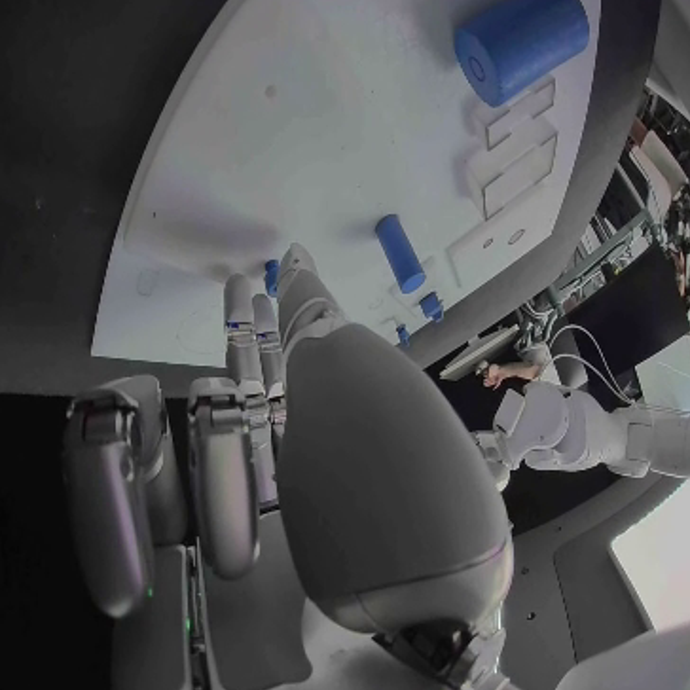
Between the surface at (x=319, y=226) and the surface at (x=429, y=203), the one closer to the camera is the surface at (x=319, y=226).
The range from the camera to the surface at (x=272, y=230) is 129mm.
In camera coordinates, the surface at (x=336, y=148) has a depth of 109mm.
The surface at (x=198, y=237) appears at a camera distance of 109mm.
